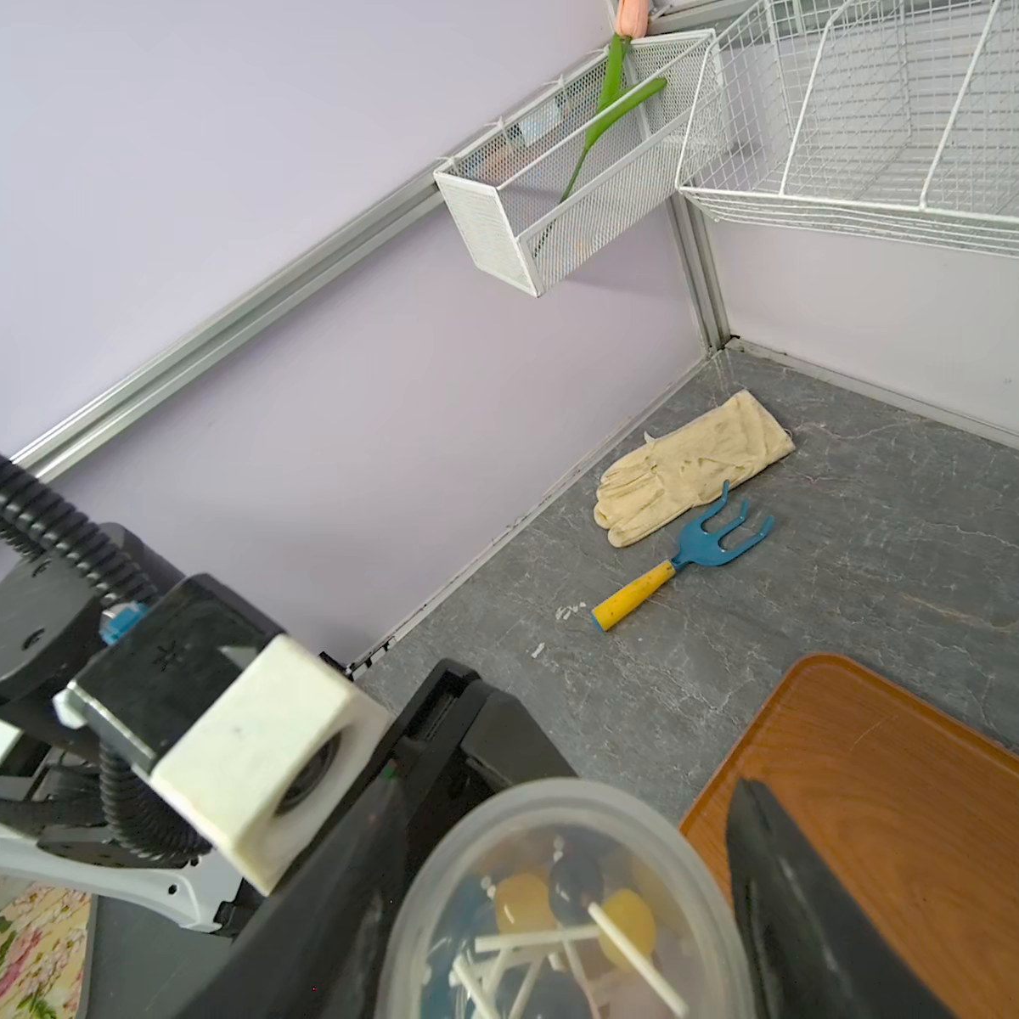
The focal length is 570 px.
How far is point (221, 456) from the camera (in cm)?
59.5
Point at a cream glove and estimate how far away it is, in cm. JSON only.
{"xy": [691, 469], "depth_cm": 70.5}
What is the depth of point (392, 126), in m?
0.57
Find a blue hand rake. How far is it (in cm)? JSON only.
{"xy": [674, 563], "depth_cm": 62.9}
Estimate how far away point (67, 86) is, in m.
0.45
